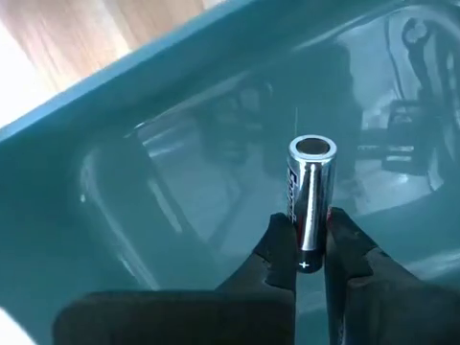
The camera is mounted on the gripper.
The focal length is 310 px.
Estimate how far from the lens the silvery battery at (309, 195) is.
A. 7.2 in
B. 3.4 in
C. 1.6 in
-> B. 3.4 in
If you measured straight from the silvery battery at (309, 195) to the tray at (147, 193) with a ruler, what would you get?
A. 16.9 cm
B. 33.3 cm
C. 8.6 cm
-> C. 8.6 cm
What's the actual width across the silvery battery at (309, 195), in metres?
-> 0.012 m
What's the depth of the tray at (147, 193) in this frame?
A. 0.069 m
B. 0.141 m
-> B. 0.141 m
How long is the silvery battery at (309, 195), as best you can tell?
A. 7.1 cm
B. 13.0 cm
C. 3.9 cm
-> C. 3.9 cm
